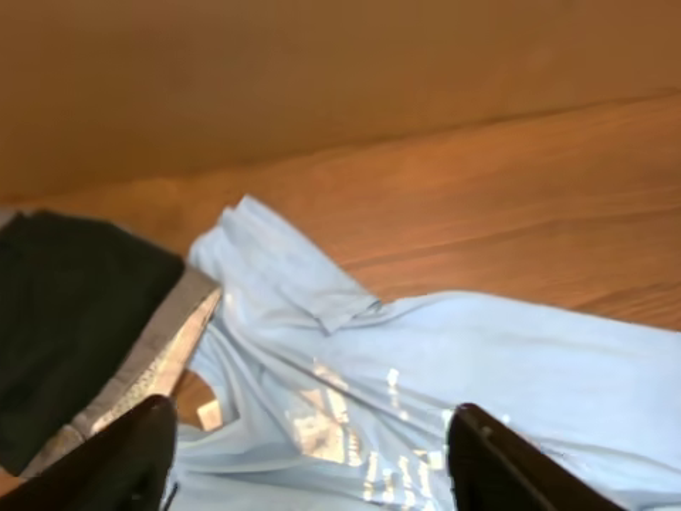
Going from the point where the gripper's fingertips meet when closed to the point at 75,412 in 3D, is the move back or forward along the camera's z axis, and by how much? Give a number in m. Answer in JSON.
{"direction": "forward", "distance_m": 0.297}

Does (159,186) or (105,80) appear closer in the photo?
(105,80)

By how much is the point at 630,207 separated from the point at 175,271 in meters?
0.561

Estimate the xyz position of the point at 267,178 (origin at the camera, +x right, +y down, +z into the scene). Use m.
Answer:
(-0.096, -0.101, 0.597)

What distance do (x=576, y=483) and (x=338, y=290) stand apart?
48.4 centimetres

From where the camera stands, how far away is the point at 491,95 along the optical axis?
58.0 cm

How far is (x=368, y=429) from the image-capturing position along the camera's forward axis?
19.33 inches

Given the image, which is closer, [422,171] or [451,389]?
[451,389]

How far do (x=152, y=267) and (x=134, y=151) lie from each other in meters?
0.170

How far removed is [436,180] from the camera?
60.7cm

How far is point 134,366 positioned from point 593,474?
479mm

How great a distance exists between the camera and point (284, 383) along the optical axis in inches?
19.88

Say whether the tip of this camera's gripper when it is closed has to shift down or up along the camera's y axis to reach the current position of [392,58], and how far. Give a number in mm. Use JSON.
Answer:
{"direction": "up", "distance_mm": 239}

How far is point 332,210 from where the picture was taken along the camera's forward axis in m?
0.584

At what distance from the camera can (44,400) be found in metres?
0.370

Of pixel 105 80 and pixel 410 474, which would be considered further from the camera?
pixel 410 474

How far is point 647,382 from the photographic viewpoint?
0.523 m

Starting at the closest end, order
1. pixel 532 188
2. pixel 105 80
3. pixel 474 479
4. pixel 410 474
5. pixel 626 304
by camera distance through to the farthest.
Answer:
1. pixel 474 479
2. pixel 105 80
3. pixel 410 474
4. pixel 626 304
5. pixel 532 188

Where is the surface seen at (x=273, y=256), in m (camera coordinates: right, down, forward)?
(-0.083, 0.001, 0.559)

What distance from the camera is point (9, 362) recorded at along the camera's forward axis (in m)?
0.374

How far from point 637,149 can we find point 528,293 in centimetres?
27.0

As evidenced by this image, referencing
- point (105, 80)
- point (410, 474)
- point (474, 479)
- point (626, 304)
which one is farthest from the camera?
point (626, 304)

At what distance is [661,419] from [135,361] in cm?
55.4

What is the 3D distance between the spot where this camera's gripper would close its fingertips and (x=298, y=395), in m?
0.425

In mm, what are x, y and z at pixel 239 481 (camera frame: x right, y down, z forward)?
(-105, 233, 466)

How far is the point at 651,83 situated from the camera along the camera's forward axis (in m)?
0.632

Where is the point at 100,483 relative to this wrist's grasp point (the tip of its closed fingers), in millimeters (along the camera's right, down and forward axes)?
(-27, -2, -33)
